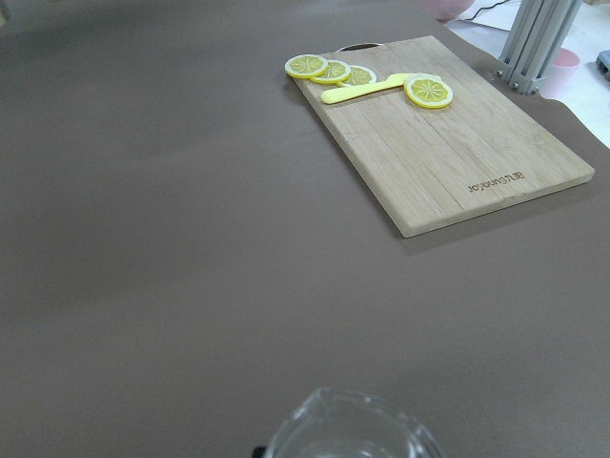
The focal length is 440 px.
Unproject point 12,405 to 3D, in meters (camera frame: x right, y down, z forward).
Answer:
(-0.207, 0.126, 0.310)

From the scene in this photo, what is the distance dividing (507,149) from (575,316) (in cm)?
20.3

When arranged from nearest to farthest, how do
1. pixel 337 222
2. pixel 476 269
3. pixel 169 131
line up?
pixel 476 269
pixel 337 222
pixel 169 131

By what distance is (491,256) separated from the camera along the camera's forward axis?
0.416 metres

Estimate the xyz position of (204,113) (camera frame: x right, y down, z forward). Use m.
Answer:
(-0.127, -0.142, 0.548)

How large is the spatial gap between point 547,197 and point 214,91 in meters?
0.421

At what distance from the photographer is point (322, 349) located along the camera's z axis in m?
0.347

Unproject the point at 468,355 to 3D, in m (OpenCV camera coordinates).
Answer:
(0.128, 0.101, 0.349)

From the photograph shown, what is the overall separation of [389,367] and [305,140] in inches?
11.20

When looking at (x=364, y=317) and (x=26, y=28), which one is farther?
(x=26, y=28)

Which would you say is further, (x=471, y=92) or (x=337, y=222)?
(x=471, y=92)

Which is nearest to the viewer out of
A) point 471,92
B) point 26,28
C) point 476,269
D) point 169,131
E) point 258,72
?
point 476,269

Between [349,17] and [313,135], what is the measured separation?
0.331 m

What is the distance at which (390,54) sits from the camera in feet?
2.059

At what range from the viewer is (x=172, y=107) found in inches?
21.78

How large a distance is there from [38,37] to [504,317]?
732 millimetres

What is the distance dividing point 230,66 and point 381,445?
0.522 meters

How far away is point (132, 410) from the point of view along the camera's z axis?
311 mm

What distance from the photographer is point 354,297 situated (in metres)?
0.380

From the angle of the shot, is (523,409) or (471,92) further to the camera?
(471,92)

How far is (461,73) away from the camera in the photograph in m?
0.601

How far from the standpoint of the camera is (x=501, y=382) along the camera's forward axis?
33.6 cm

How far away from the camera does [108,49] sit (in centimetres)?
64.3
